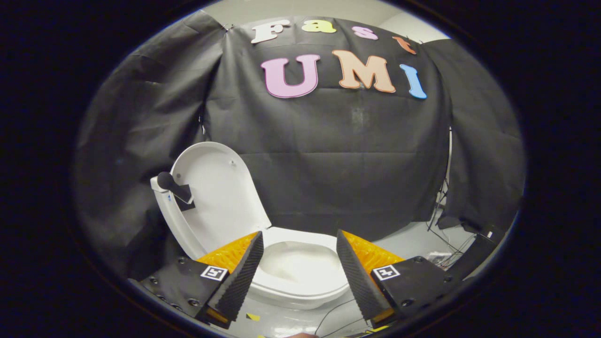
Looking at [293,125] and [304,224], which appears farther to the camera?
[304,224]

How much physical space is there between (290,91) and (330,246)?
760 millimetres

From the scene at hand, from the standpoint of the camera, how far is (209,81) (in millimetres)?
585

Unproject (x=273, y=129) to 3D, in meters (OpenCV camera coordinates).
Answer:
(-0.149, -0.251, 0.702)

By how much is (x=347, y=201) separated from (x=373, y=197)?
0.148 m

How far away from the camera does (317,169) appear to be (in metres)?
0.731

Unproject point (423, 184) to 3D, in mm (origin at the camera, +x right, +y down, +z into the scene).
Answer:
(731, 64, 735)

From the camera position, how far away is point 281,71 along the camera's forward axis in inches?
23.79

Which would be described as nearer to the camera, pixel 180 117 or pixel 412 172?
pixel 180 117

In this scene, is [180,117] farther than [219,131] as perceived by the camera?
No

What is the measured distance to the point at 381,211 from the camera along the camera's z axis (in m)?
0.780

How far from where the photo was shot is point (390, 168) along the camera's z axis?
2.319 ft

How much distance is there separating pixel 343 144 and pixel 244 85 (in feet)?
2.085

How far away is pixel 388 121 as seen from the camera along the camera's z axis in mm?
648

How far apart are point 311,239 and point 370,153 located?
522 millimetres

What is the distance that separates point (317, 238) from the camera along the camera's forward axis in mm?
456

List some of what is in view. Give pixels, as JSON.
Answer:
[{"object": "dark box", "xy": [479, 249]}, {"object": "black knob handle", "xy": [173, 185]}, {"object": "white toilet", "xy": [300, 274]}, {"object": "white lid", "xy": [220, 197]}]

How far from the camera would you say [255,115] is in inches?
27.07
